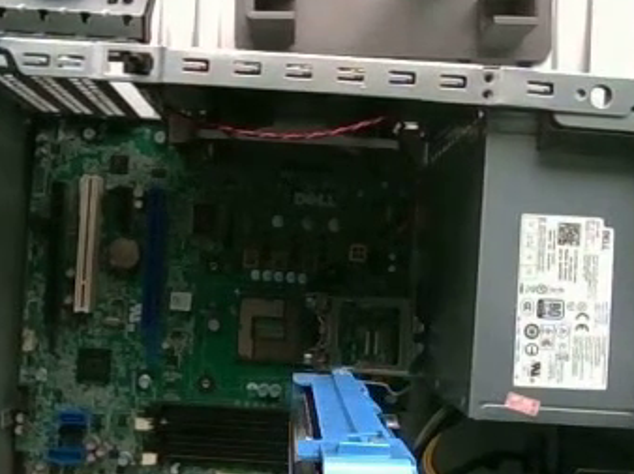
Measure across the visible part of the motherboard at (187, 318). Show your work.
Real span ~ 24.6 cm
Edges: (24, 305), (413, 336)
Apparent span = sqrt((413 - 24)**2 + (336 - 305)**2) = 390 px
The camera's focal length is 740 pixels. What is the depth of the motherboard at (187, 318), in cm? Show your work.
Distance = focal length * real span / apparent span = 740 * 24.6 / 390 = 46.7 cm
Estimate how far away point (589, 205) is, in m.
0.33
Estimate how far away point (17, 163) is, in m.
0.46
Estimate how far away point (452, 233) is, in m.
0.39
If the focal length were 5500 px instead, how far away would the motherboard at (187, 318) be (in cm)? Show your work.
Distance = focal length * real span / apparent span = 5500 * 24.6 / 390 = 346.9 cm
